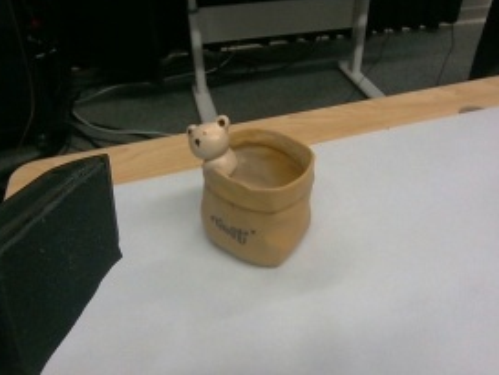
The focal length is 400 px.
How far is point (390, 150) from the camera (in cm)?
41.6
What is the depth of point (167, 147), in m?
0.453
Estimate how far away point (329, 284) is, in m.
0.284
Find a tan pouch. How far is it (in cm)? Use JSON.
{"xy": [256, 200], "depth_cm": 25.5}
